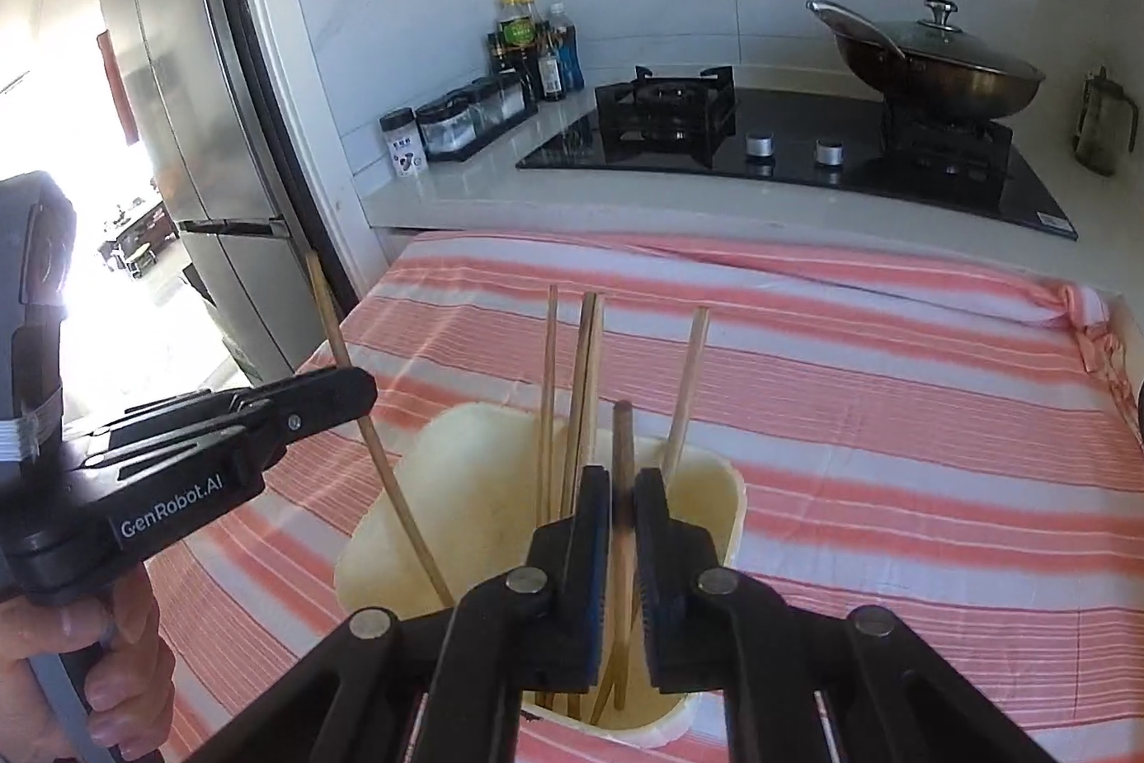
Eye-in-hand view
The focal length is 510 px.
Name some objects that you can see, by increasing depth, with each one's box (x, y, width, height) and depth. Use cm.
1. cream plastic container: [334, 403, 412, 344], 25.9 cm
2. seasoning jar: [379, 107, 48, 70], 68.6 cm
3. black gas stove: [518, 67, 559, 173], 70.0 cm
4. seasoning jar: [416, 92, 60, 63], 73.1 cm
5. seasoning jar: [468, 77, 37, 56], 79.5 cm
6. seasoning jar: [497, 71, 30, 49], 86.0 cm

